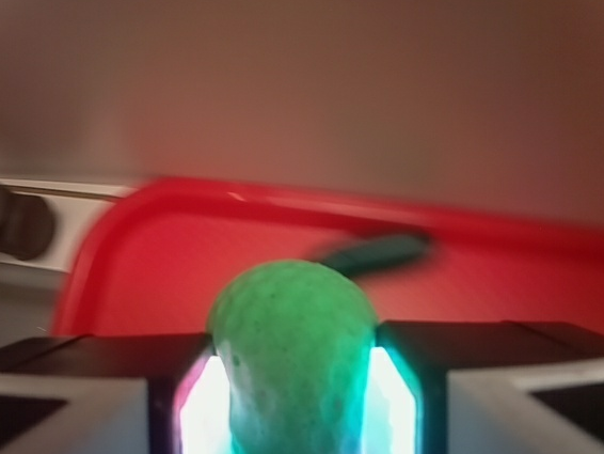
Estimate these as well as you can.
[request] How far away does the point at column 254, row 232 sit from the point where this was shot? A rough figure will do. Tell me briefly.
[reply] Approximately 23 centimetres.
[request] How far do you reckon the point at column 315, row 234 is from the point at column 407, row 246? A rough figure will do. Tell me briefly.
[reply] 6 centimetres or so.
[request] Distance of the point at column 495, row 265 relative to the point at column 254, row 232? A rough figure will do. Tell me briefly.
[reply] Straight line: 16 centimetres.
